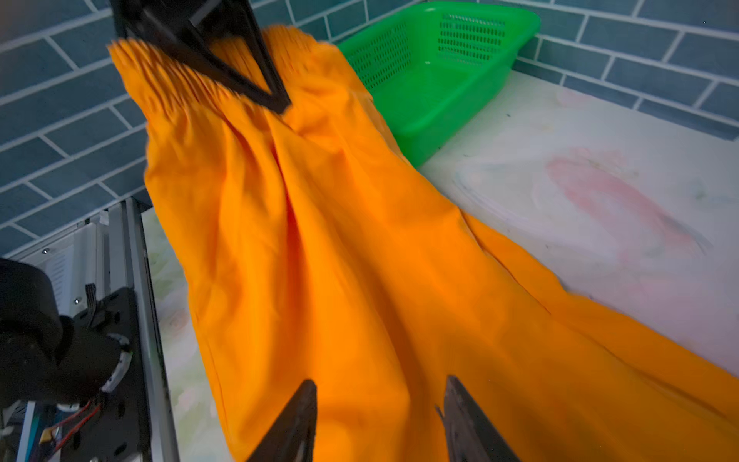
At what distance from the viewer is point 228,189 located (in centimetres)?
20.0

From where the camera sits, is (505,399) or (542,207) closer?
(505,399)

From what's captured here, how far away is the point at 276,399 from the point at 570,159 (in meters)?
0.441

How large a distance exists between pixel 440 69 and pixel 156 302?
2.056 ft

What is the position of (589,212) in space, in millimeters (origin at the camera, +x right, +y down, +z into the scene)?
(256, -30, 312)

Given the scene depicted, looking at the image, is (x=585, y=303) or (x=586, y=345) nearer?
(x=586, y=345)

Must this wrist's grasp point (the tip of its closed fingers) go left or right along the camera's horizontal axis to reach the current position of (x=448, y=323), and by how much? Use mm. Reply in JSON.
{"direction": "right", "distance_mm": 68}

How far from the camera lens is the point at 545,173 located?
0.356 meters

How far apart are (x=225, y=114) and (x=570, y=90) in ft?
1.774

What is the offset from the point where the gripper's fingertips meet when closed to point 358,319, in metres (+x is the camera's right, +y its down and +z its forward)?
(-0.011, 0.004, 0.095)

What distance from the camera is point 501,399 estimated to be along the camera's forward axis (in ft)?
0.676

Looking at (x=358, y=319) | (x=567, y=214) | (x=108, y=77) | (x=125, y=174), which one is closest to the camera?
(x=358, y=319)

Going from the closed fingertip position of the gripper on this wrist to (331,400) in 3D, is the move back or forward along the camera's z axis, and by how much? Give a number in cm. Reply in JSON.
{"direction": "forward", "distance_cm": 9.2}

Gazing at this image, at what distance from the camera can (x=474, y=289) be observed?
240 millimetres

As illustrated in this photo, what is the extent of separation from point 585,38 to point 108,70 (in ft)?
2.357

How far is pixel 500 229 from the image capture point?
317mm

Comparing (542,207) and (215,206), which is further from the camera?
(542,207)

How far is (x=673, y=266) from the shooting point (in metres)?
0.262

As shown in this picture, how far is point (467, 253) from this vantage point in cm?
24.8

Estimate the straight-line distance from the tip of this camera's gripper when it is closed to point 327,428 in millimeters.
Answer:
120

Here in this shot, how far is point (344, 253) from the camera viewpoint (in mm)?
206

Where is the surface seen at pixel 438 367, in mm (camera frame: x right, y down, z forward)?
(54, 101, 219)

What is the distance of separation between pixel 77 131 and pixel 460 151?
560 mm

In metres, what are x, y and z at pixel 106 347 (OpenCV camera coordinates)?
(-0.272, 0.103, 0.263)

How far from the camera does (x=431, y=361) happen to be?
22.1cm

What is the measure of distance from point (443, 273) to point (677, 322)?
213 mm

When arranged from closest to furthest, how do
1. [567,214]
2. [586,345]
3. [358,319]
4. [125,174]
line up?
[358,319]
[586,345]
[567,214]
[125,174]
